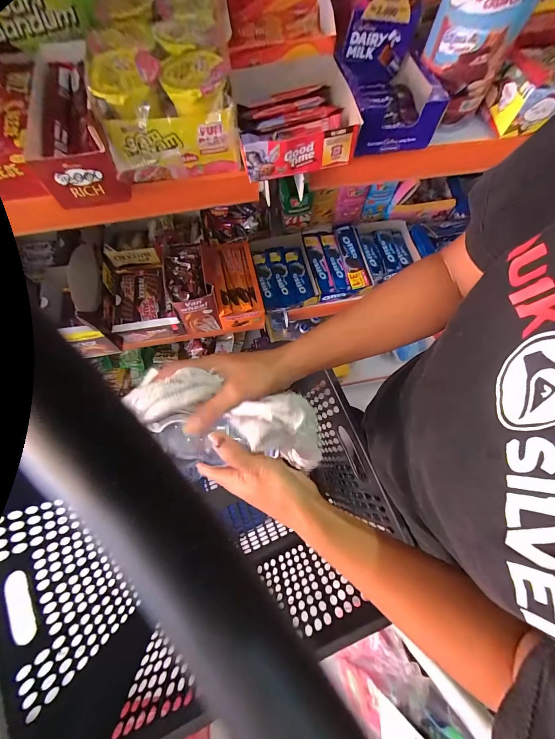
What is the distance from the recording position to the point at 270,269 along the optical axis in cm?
78.4

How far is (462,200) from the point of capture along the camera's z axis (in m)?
0.81

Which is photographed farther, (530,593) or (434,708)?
(434,708)

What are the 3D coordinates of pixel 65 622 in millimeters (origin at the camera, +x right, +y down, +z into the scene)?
(-331, 395, 469)

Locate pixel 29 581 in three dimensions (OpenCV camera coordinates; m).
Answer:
(-0.370, 0.317, 0.448)

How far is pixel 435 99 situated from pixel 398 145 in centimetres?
5.5

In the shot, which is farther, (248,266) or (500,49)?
(248,266)

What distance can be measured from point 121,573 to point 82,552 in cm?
11.0

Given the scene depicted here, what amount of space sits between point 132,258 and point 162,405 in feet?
1.91

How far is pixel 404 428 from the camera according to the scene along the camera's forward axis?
32.1cm

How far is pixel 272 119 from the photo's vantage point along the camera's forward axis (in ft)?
1.23

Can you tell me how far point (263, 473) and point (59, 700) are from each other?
18.70 inches

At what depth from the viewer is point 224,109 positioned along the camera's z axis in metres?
0.32

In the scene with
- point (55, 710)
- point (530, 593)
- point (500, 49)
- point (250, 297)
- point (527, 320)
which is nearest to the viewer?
point (530, 593)

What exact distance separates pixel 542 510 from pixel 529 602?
0.04m

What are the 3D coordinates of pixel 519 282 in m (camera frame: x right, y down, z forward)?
(0.151, -0.054, 0.187)

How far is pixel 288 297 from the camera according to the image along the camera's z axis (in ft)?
2.50

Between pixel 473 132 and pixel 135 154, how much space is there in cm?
46.9

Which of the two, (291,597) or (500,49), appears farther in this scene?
(291,597)

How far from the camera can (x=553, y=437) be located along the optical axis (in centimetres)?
14.6

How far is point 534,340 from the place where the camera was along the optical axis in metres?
0.18

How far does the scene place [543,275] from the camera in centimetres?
17.4

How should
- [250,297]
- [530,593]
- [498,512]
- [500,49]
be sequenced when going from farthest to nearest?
[250,297], [500,49], [498,512], [530,593]
